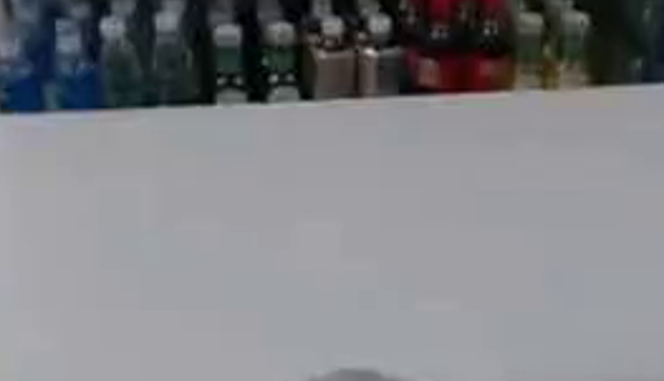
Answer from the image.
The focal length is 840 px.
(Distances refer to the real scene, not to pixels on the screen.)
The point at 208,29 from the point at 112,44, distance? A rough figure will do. Estimated: 0.14 metres.
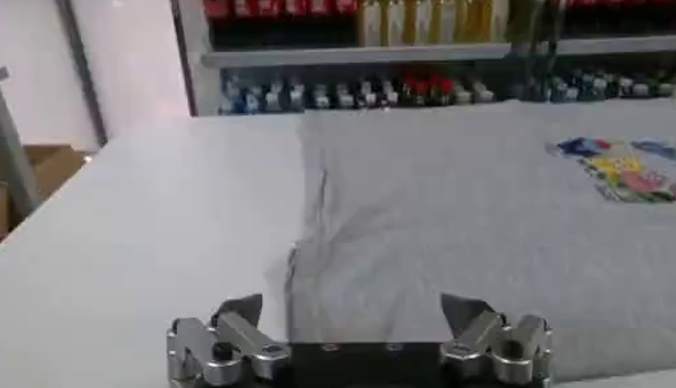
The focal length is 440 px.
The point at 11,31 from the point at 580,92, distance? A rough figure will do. Estimated: 2.17 metres.
